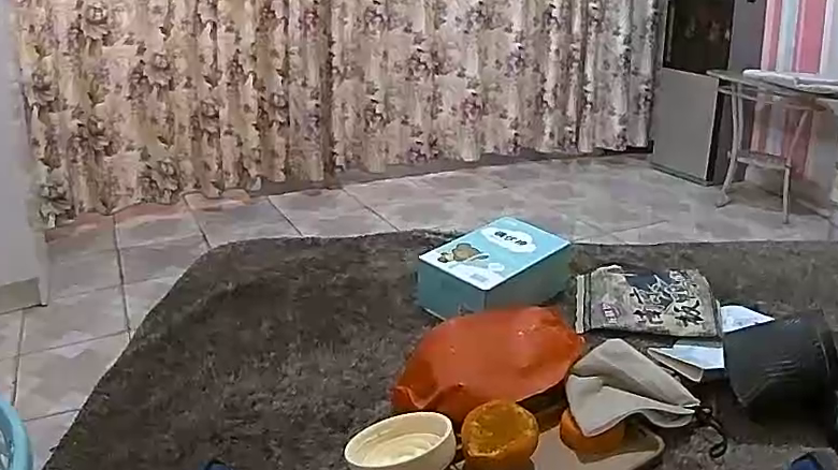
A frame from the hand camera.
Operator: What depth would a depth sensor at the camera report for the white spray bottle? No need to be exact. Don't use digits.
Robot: Can't see any white spray bottle
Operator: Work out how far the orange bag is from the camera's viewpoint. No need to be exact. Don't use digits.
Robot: Forty-one centimetres
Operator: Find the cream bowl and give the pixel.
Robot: 401,451
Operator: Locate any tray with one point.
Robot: 616,458
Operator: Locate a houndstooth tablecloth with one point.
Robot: No houndstooth tablecloth in this image
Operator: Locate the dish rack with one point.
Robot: Not visible
